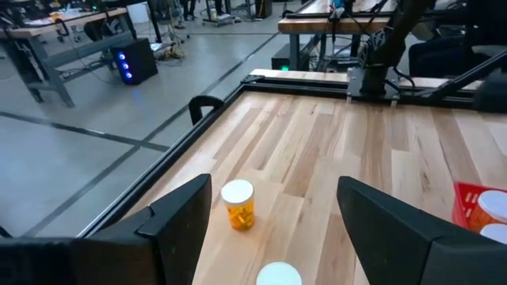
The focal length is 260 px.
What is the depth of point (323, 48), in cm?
256.6
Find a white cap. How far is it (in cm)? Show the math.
Location: (279, 273)
Edge pixels: (259, 273), (298, 273)
Apparent size = 298 - 259 = 39 px
Real size ≈ 3.9 cm
Depth = focal length × real size / apparent size = 260 × 3.9 / 39 = 26.0 cm
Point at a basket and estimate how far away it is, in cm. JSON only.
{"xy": [467, 190], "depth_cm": 33.8}
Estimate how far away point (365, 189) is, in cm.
9.0
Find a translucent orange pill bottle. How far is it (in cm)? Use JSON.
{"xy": [236, 192], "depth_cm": 35.4}
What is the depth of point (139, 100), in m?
2.894
